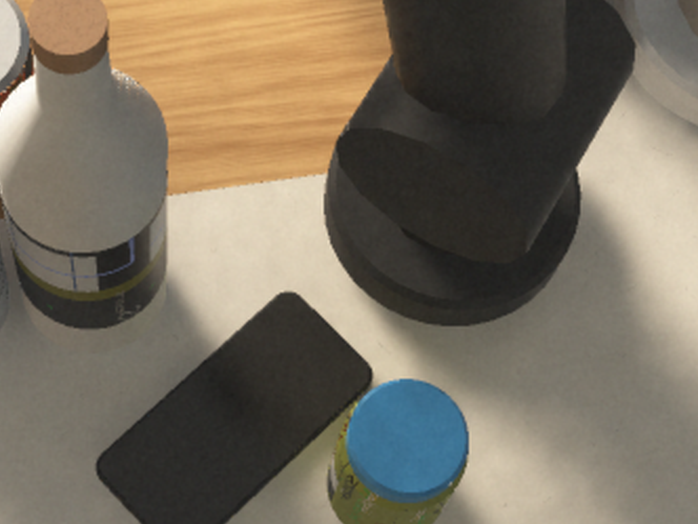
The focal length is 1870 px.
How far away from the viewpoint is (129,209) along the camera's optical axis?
0.798 m

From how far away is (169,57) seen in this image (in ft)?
3.375

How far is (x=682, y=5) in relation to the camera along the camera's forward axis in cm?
102.6

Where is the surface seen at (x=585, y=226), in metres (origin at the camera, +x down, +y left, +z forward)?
(-0.019, -0.128, 1.018)

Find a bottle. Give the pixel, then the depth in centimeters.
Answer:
(83, 182), 77.6 centimeters

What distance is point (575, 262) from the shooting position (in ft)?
3.313

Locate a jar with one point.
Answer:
(398, 461)

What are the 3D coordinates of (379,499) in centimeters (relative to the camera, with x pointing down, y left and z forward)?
(11.0, -1.4, 87.1)

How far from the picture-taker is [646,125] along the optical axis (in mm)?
1042

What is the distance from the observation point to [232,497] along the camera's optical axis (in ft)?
3.084

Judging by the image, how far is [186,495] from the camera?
0.938 meters

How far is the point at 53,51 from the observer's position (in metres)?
0.693
